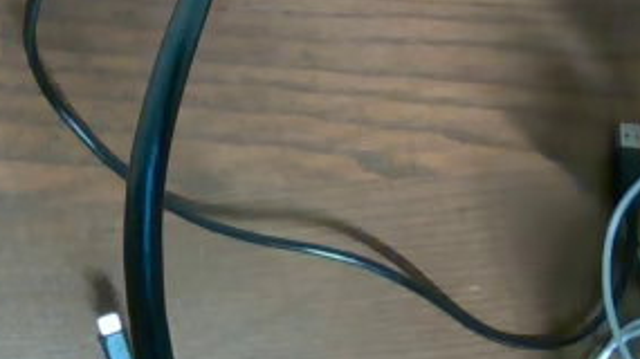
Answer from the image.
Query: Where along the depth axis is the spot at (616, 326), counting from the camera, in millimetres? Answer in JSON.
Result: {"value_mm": 353}
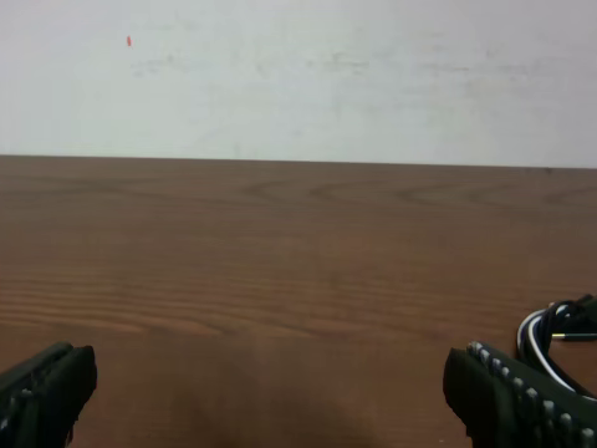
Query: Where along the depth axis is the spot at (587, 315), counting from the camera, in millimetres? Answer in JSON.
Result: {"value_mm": 329}
